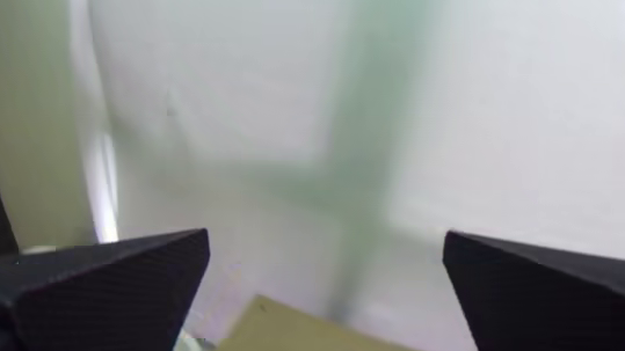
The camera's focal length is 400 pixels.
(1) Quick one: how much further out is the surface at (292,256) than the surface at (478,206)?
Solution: About 15.3 cm.
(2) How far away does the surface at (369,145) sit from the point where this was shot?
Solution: Depth: 55.9 cm.
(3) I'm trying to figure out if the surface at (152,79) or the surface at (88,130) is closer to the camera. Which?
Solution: the surface at (152,79)
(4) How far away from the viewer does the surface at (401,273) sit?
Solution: Estimated at 65.2 cm.
